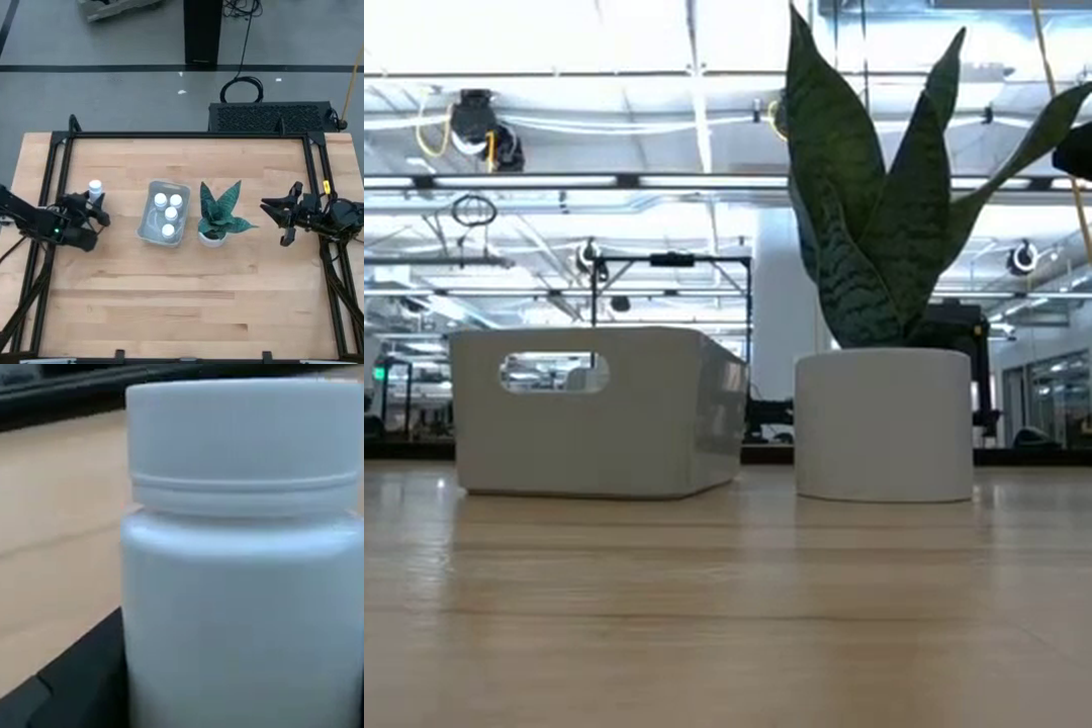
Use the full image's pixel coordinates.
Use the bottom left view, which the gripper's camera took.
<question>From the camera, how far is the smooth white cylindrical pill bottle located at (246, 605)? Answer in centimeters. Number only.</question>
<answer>7.4</answer>
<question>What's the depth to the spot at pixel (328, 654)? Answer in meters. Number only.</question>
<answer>0.078</answer>
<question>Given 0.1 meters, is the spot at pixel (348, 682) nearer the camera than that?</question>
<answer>yes</answer>
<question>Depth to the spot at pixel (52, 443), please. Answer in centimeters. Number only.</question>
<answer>27.1</answer>
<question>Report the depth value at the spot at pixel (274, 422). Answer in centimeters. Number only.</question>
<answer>7.0</answer>
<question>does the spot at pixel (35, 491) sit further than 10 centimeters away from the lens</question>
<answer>yes</answer>
